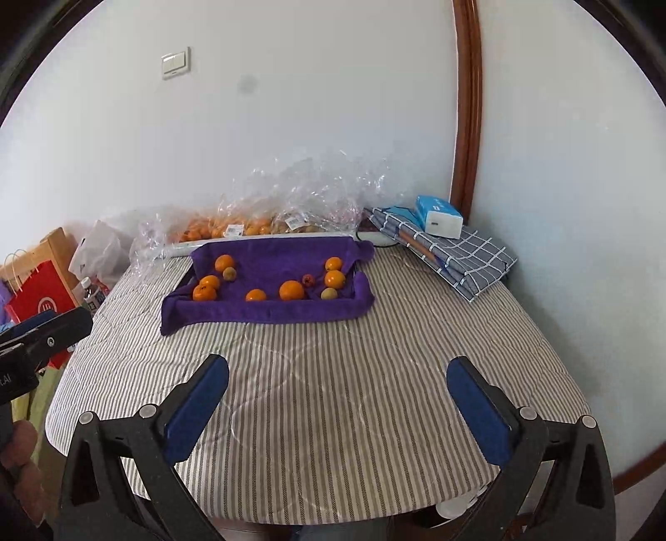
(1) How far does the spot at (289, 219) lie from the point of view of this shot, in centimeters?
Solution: Somewhere near 58.9 cm.
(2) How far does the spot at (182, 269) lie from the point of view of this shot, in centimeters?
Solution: Somewhere near 51.0 cm.
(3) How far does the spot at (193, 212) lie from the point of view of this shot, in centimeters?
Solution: Somewhere near 63.8 cm.
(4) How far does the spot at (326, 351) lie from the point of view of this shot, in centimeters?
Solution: Somewhere near 34.2 cm.
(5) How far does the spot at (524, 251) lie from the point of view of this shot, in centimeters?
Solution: Somewhere near 48.0 cm.
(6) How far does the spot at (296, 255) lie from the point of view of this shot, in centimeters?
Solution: Somewhere near 52.4 cm.
